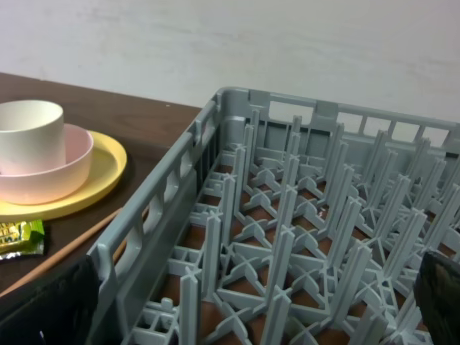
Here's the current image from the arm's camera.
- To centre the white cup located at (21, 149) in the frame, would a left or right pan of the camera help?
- left
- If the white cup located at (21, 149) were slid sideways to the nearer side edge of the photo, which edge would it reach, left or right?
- left
